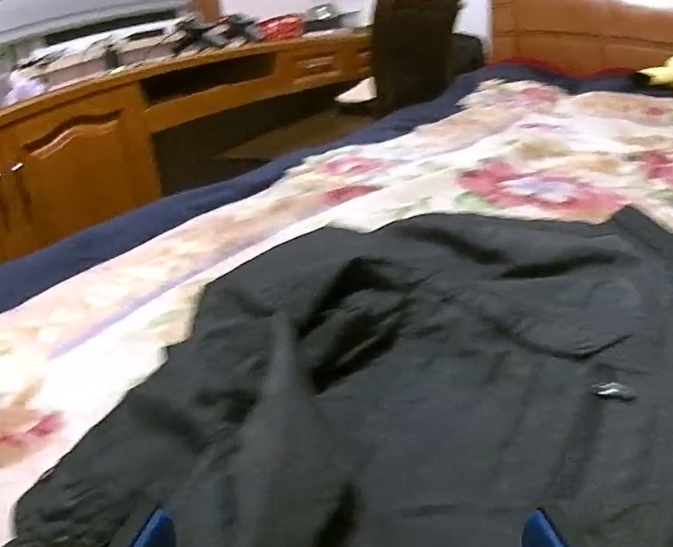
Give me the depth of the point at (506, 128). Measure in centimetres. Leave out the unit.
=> 114.0
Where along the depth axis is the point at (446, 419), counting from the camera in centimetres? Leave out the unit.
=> 27.3
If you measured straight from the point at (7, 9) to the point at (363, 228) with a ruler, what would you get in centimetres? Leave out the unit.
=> 158.4
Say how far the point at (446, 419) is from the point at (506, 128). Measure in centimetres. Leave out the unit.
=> 100.8
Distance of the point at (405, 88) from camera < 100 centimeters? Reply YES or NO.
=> NO
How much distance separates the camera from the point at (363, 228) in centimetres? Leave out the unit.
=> 61.1
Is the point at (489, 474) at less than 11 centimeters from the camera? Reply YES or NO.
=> NO
